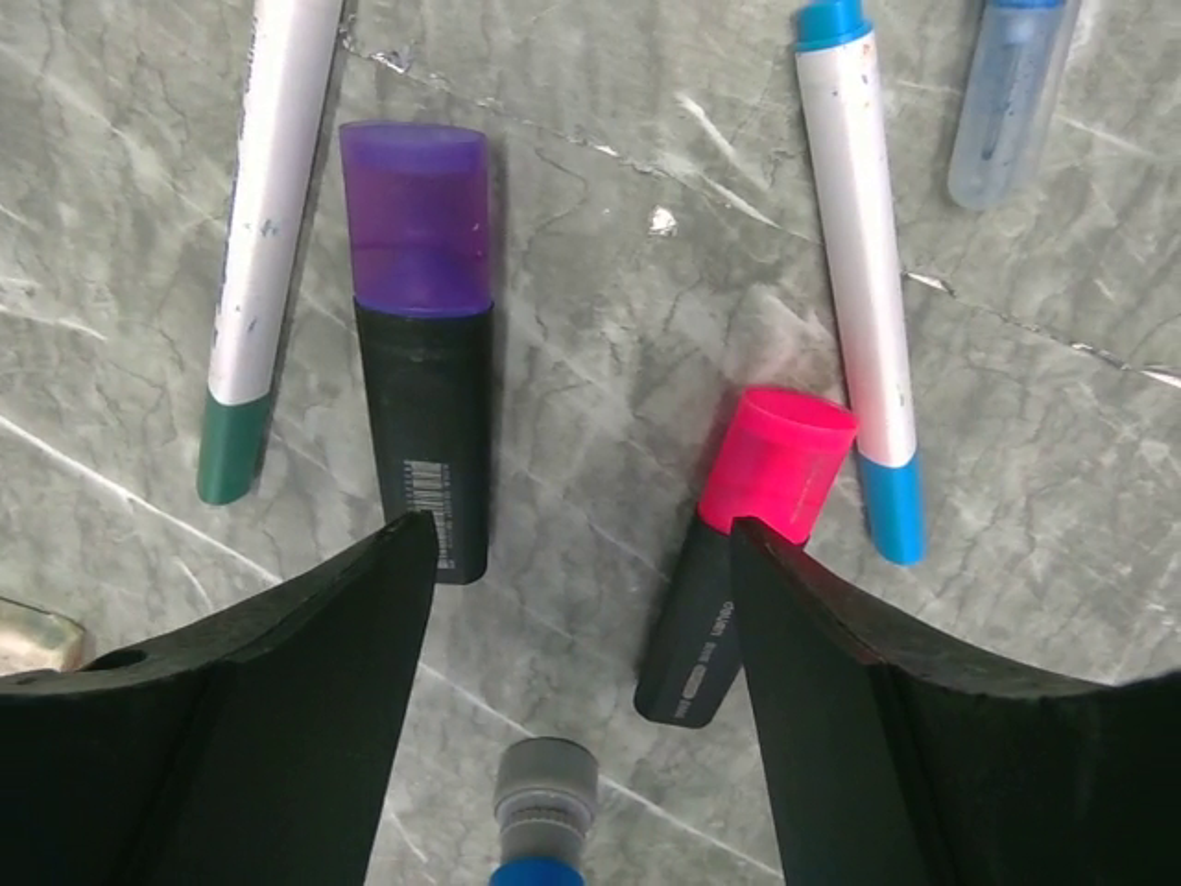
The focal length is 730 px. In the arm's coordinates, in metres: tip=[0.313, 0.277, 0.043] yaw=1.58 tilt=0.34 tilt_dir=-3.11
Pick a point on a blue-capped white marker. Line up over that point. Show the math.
Blue-capped white marker: at (838, 47)
Spot straight below the gripper: (584, 456)
Gap right in the image ≈ 0.044 m
Gap up in the image ≈ 0.087 m
Image right, in the arm's axes = (cos(yaw), sin(yaw)) = (cos(1.58), sin(1.58)) = (-0.009, 1.000)
Image up, in the arm's axes = (-sin(yaw), cos(yaw)) = (-1.000, -0.009)
Move = gap right × image right + gap up × image up = 0.044 × (-0.009, 1.000) + 0.087 × (-1.000, -0.009) = (-0.087, 0.043) m
New position = tip + move = (0.313, 0.277) + (-0.087, 0.043) = (0.226, 0.320) m
Distance to move = √((-0.087)² + 0.043²) = 0.097 m
Lined up already (within 0.02 m)? 0.097 ≥ 0.02, so no
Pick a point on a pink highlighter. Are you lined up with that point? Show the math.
Pink highlighter: at (788, 438)
Spot straight below the gripper: (584, 456)
Gap right in the image ≈ 0.044 m
Gap up in the image ≈ 0.015 m
Image right, in the arm's axes = (cos(yaw), sin(yaw)) = (cos(1.58), sin(1.58)) = (-0.009, 1.000)
Image up, in the arm's axes = (-sin(yaw), cos(yaw)) = (-1.000, -0.009)
Move = gap right × image right + gap up × image up = 0.044 × (-0.009, 1.000) + 0.015 × (-1.000, -0.009) = (-0.015, 0.044) m
New position = tip + move = (0.313, 0.277) + (-0.015, 0.044) = (0.298, 0.321) m
Distance to move = √((-0.015)² + 0.044²) = 0.046 m
Lined up (within 0.02 m)? 0.046 ≥ 0.02, so no
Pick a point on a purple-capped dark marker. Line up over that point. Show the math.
Purple-capped dark marker: at (416, 179)
Spot straight below the gripper: (584, 456)
Gap right in the image ≈ -0.027 m
Gap up in the image ≈ 0.066 m
Image right, in the arm's axes = (cos(yaw), sin(yaw)) = (cos(1.58), sin(1.58)) = (-0.009, 1.000)
Image up, in the arm's axes = (-sin(yaw), cos(yaw)) = (-1.000, -0.009)
Move = gap right × image right + gap up × image up = -0.027 × (-0.009, 1.000) + 0.066 × (-1.000, -0.009) = (-0.066, -0.028) m
New position = tip + move = (0.313, 0.277) + (-0.066, -0.028) = (0.247, 0.249) m
Distance to move = √((-0.066)² + (-0.028)²) = 0.072 m
Lined up already (within 0.02 m)? 0.072 ≥ 0.02, so no
